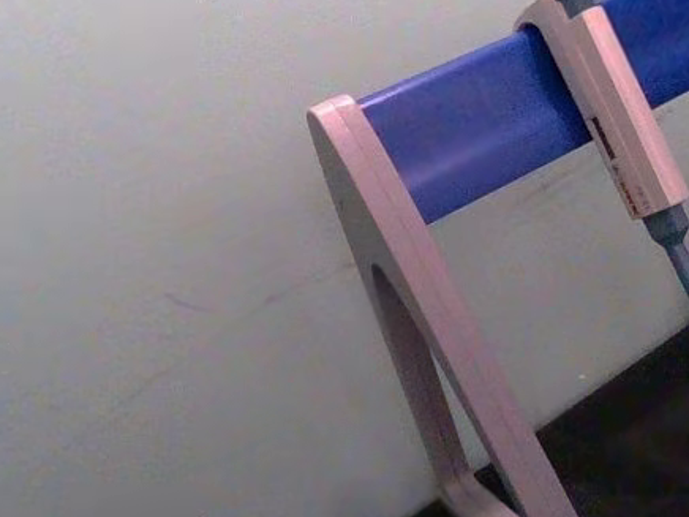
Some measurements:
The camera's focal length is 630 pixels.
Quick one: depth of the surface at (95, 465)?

39.9 cm

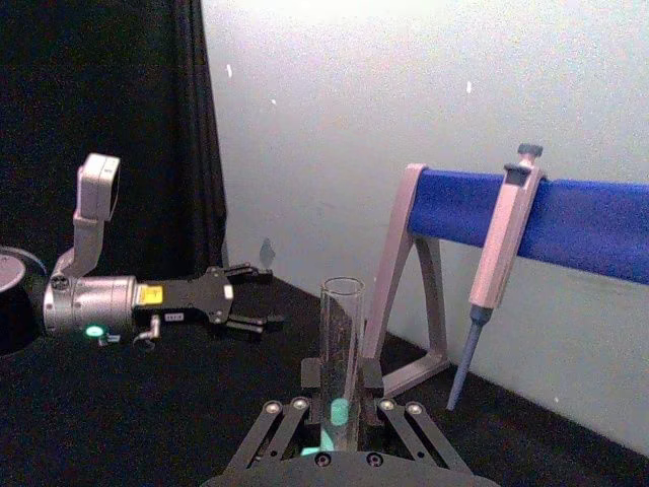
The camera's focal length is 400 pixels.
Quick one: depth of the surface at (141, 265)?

98.9 cm

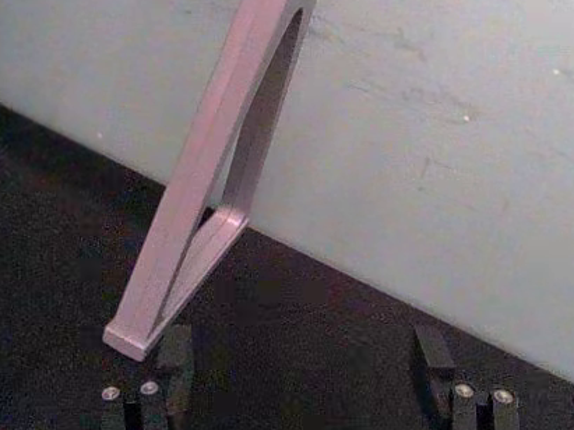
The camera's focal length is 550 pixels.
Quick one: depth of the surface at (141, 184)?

44.8 cm

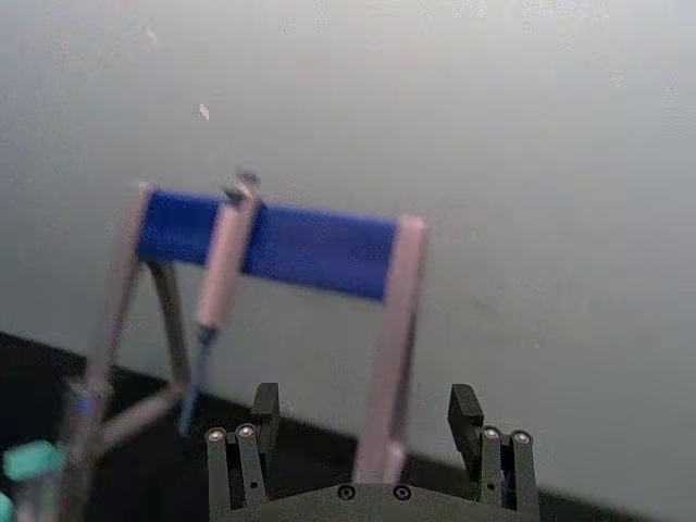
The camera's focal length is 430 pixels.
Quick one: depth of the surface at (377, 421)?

33.3 cm

